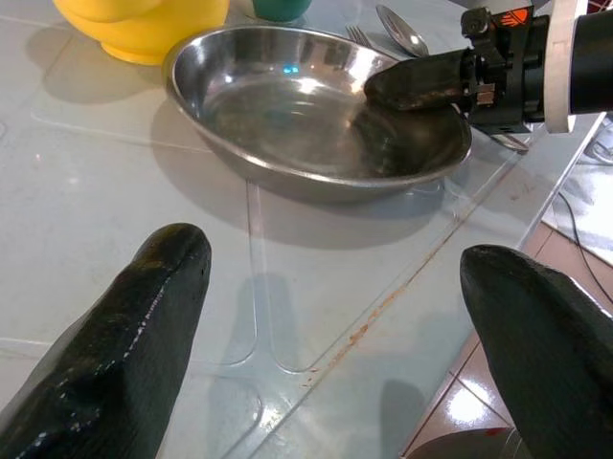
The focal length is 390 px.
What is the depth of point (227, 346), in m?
0.127
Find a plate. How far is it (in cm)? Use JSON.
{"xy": [316, 115], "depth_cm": 24.4}
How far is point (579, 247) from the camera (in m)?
1.203
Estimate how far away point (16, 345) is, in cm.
11.3
